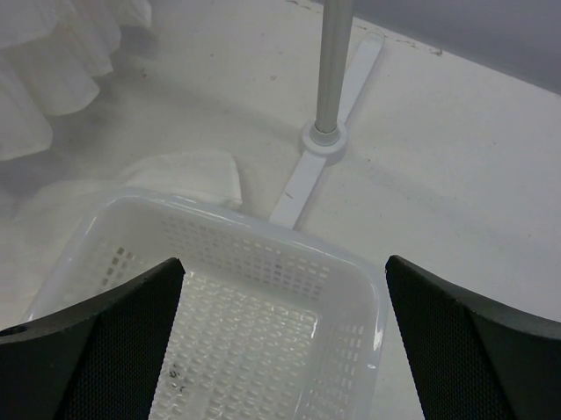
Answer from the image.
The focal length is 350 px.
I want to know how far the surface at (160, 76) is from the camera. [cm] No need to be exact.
49
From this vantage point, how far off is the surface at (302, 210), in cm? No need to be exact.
39
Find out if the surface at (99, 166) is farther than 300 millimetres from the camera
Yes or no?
Yes.
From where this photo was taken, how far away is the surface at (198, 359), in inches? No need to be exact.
14
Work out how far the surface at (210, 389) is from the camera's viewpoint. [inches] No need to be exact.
13
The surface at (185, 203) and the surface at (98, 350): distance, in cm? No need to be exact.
23
